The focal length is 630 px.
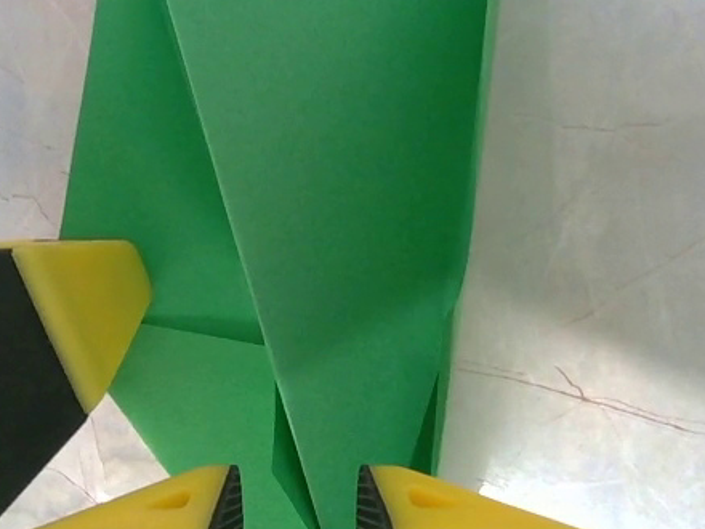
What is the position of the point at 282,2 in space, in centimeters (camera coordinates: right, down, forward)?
(-1.5, -5.7, 13.6)

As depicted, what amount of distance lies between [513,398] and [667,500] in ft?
0.11

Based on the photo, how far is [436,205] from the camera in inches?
5.35

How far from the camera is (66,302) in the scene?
115 mm

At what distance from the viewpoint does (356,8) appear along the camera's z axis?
132 millimetres

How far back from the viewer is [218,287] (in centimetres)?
15.0

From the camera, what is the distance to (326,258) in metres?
0.14

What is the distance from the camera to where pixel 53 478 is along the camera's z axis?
0.20 meters

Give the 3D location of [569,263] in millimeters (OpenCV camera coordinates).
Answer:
(43, 0, 131)

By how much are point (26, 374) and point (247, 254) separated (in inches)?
1.99

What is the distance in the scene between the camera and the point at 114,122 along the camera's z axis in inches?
5.95

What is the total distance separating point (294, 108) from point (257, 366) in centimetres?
6.0

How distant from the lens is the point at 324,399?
137 mm

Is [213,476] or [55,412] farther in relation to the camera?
[55,412]

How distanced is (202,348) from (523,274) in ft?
0.25

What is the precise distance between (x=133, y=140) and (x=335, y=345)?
0.07 m

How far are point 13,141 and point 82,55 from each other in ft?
0.13

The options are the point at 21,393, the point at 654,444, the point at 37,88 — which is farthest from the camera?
the point at 37,88

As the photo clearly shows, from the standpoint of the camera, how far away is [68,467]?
0.656ft

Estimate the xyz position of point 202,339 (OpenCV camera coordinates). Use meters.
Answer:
(-0.036, 0.018, 0.150)

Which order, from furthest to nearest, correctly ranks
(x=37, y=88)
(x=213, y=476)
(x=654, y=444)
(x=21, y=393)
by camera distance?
1. (x=37, y=88)
2. (x=654, y=444)
3. (x=21, y=393)
4. (x=213, y=476)

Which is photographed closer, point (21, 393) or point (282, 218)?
point (21, 393)
